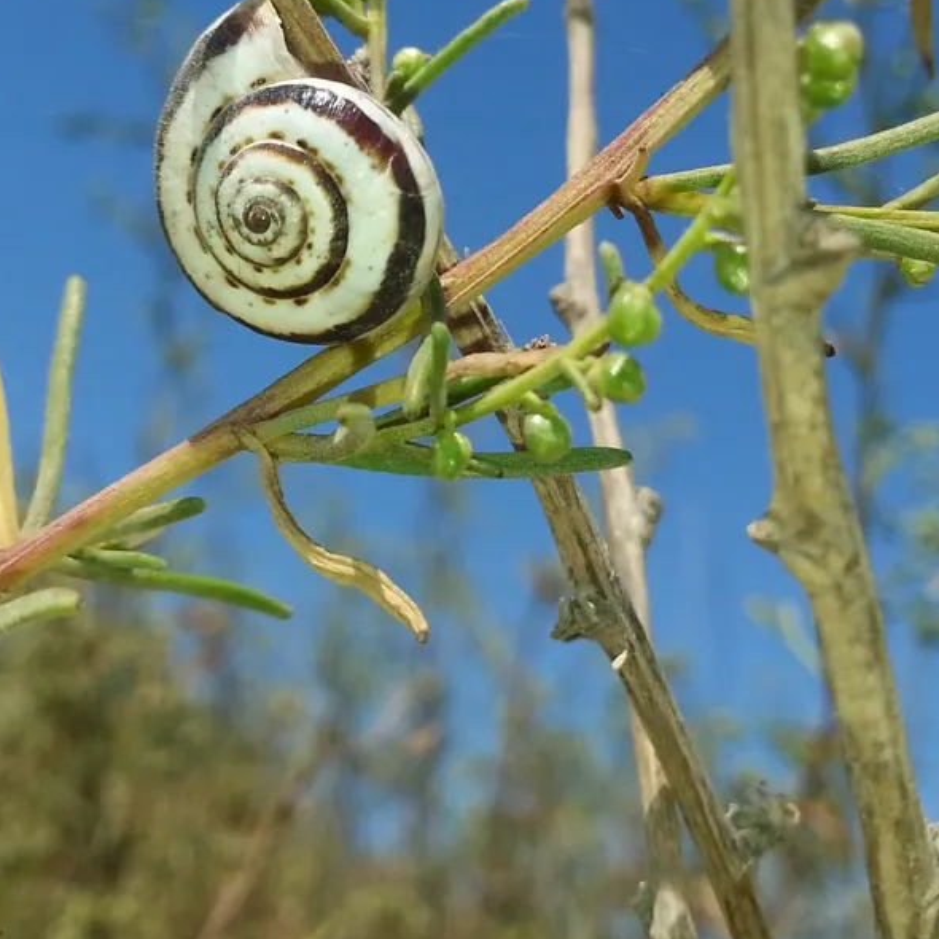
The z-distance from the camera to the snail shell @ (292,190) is 85mm.
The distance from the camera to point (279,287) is 86mm.
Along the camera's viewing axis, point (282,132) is 85mm out.
